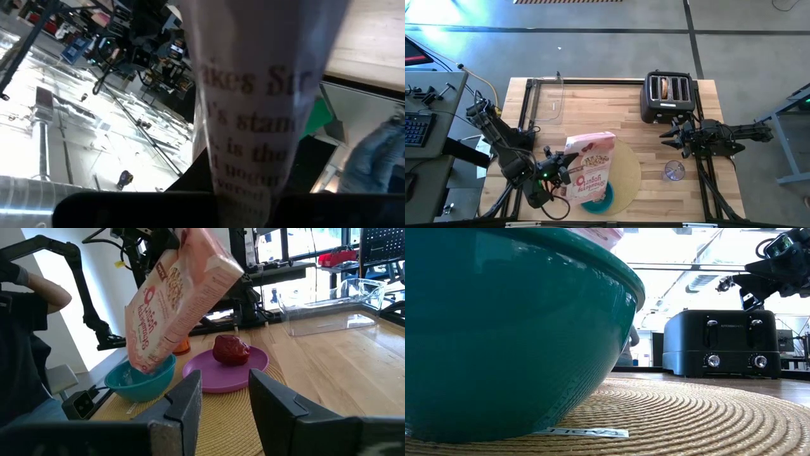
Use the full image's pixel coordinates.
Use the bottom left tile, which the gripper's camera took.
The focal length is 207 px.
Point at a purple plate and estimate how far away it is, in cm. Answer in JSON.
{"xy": [223, 373], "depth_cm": 47.0}
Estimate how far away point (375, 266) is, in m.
2.12
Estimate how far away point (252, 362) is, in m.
0.48
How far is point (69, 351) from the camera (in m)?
2.67
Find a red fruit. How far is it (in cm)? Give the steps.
Position in the image: (231, 349)
Edges: (213, 347), (250, 353)
Size in pixels = √((250 - 213)² + (353 - 347)²) = 37 px
Actual size ≈ 8.3 cm
Distance from the camera = focal length · actual size / size in pixels = 207 · 8.3 / 37 = 46.4 cm
